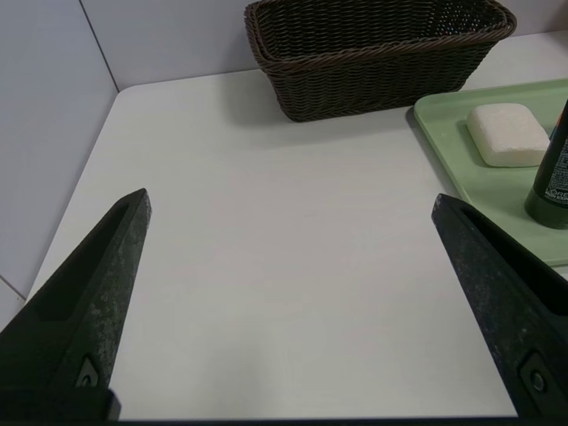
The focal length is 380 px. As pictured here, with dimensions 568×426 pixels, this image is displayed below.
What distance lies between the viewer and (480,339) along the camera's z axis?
28.6 cm

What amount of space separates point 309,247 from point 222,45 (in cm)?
39.6

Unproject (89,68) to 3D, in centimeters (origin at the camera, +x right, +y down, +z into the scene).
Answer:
(-28.1, -21.0, 53.5)

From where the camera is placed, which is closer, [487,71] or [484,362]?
[484,362]

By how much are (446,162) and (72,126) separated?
1.470 ft

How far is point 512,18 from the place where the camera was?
1.420ft

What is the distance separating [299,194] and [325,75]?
0.471 feet

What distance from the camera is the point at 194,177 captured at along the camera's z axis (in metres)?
0.45

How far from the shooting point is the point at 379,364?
0.916ft

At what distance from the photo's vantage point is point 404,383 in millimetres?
269

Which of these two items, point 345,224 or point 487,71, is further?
point 487,71

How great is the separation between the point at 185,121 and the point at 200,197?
0.17m

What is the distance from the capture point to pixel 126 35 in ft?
1.86

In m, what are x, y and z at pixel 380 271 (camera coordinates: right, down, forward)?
(0.083, 0.051, 0.335)

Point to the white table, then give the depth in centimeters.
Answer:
(271, 236), 37.3 centimeters

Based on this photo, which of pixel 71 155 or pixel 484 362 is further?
pixel 71 155

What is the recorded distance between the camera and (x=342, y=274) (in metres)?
0.34

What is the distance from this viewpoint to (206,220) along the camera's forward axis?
39.6cm
